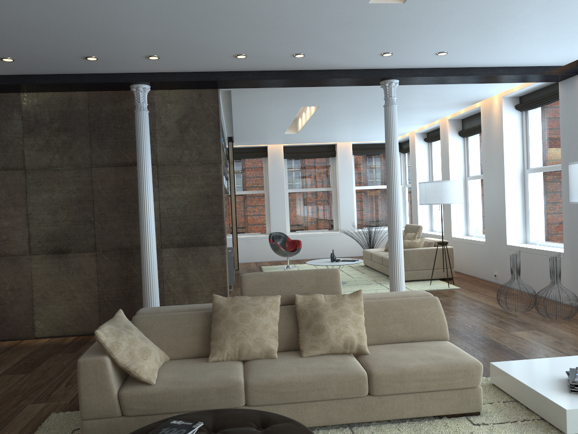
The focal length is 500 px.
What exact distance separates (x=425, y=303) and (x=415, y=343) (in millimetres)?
346

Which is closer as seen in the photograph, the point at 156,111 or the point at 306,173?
the point at 156,111

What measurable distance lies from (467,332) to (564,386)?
82.6 inches

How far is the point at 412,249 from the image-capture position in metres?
8.73

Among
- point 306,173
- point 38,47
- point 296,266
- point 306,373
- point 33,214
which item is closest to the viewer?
point 306,373

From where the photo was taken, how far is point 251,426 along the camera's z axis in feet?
8.33

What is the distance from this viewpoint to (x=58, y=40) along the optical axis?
4420mm

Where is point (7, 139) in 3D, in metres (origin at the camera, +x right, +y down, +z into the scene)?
(-3.29, -0.91, 5.85)

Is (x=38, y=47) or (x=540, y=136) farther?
(x=540, y=136)

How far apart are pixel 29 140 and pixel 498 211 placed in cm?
689

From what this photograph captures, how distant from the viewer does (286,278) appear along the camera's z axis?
3.87 metres

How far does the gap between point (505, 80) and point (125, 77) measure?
459 cm

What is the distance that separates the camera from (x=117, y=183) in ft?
19.6

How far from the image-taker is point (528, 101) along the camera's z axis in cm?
763

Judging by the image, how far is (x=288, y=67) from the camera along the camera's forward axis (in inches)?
221

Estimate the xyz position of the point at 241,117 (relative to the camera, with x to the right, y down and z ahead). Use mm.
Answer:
(-813, -1717, 8629)

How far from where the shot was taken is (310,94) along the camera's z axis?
7071 mm

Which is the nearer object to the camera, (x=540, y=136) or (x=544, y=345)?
(x=544, y=345)

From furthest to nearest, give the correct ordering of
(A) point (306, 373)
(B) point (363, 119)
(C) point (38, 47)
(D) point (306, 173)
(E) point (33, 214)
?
(D) point (306, 173) → (B) point (363, 119) → (E) point (33, 214) → (C) point (38, 47) → (A) point (306, 373)

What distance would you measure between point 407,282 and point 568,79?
157 inches

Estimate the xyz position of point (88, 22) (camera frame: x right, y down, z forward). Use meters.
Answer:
(-1.62, -1.57, 4.03)

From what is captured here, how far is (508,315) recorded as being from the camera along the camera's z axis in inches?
239

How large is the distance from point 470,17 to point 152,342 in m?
3.68
